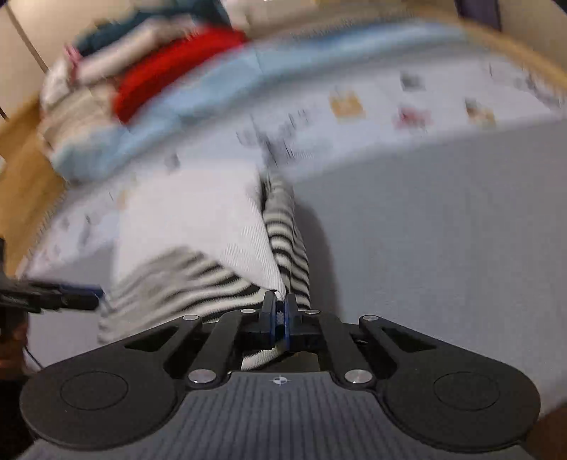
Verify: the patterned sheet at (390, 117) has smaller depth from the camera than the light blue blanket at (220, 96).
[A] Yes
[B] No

A

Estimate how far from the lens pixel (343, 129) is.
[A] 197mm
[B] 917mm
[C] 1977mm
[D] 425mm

D

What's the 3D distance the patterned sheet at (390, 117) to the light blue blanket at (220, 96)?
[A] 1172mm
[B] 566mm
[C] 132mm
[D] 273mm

B

